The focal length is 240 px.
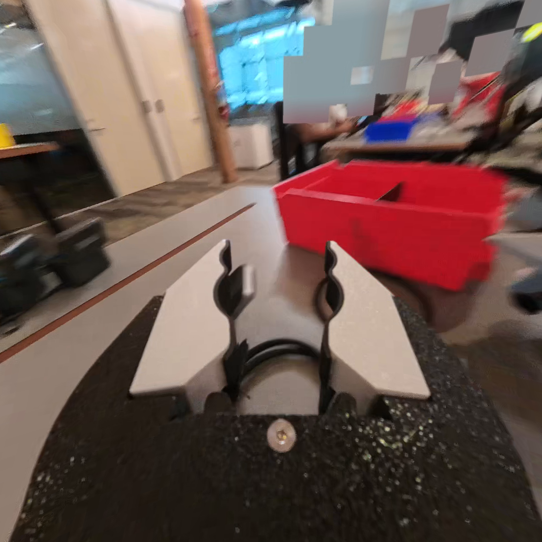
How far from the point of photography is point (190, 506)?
42mm

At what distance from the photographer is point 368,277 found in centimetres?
10.1

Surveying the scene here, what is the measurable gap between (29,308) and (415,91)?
12.280ft

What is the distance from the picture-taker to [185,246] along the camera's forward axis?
480 mm

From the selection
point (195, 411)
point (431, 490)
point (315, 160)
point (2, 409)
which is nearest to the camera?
point (431, 490)

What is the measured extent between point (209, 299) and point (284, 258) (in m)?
0.315

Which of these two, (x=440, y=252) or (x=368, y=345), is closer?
(x=368, y=345)

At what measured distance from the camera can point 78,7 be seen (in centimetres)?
290.1

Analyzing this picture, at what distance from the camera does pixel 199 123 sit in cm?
469.2

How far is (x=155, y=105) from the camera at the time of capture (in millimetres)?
3854

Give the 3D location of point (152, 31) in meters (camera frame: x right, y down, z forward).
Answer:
(-1.751, -3.575, 3.616)

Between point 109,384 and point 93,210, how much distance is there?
407.0cm

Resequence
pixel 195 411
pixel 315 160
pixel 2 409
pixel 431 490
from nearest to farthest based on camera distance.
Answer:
pixel 431 490 < pixel 195 411 < pixel 2 409 < pixel 315 160

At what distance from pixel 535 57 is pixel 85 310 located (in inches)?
207.86

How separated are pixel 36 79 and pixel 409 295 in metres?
4.271

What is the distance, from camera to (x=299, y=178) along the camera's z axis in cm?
42.7

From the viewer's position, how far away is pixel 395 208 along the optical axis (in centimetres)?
27.1

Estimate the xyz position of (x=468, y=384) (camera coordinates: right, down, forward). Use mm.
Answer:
(51, 29, 62)

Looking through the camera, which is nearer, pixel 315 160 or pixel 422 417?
pixel 422 417

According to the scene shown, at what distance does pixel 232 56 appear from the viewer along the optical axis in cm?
470.6

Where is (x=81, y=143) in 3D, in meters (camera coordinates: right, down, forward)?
(-2.443, -1.658, 3.225)

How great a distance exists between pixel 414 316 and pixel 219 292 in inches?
2.79
